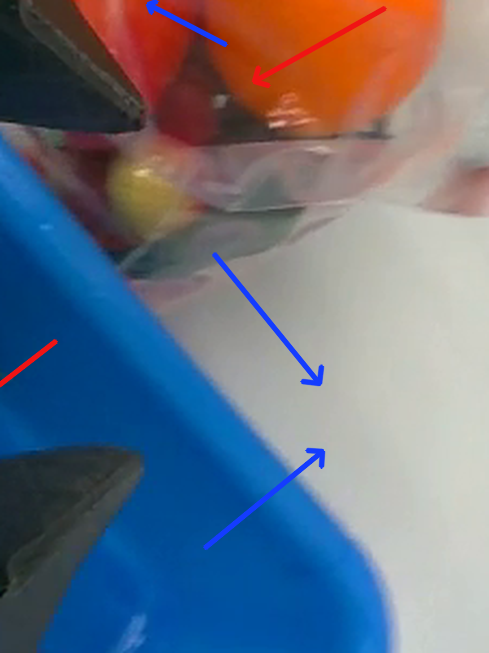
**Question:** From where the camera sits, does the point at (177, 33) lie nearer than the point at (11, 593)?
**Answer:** Nope.

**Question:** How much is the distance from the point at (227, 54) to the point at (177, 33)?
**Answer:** 17 mm.

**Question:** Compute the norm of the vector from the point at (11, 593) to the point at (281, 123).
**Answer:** 196 mm.

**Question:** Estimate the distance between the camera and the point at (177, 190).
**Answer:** 260 mm.

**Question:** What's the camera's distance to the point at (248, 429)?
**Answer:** 277 mm.

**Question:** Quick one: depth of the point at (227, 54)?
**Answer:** 254 mm.

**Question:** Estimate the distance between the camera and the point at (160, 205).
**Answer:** 261 mm.

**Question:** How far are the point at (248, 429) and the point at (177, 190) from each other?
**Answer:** 81 mm.

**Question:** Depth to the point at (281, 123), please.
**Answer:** 258 mm.

